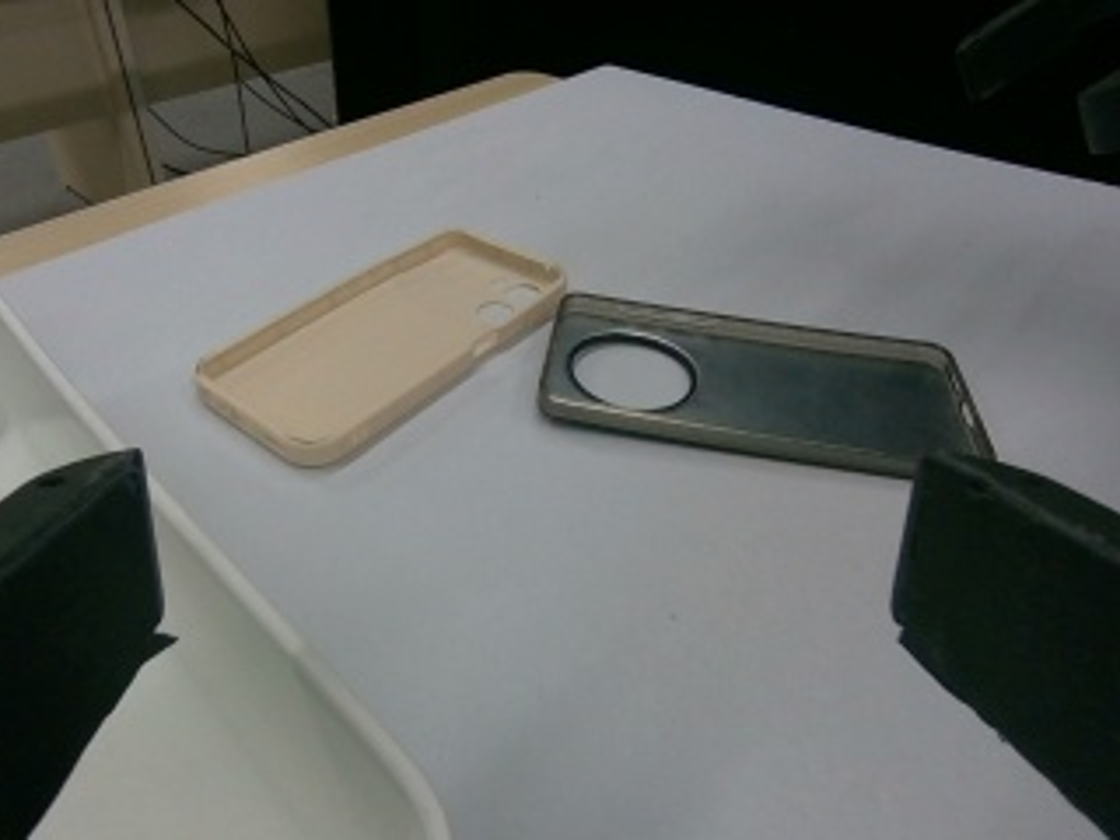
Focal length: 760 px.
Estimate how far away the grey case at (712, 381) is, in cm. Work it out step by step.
Actual span: about 17.2 cm
Opposite edges: (546, 357), (976, 419)
Apparent span = sqrt((976 - 546)^2 + (419 - 357)^2) = 434 px
Distance = focal length * actual span / apparent span = 760 * 17.2 / 434 = 30.1 cm
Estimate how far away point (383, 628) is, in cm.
22.5
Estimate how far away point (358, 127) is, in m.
0.605
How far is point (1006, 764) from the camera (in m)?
0.195
